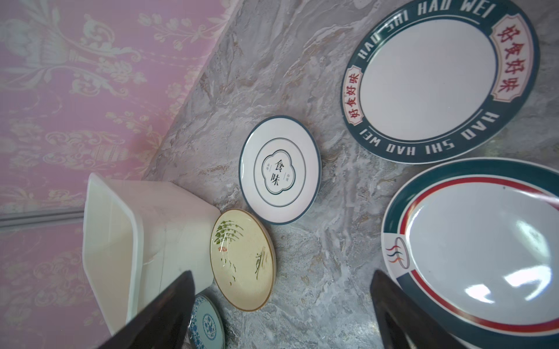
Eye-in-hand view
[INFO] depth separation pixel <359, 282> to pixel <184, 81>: 27.1 cm
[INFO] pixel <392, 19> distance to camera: 24.9 cm
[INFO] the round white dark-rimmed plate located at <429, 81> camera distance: 23.5 cm
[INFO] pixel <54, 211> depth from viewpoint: 68.7 cm
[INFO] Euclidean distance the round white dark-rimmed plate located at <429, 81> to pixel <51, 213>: 109.8 cm
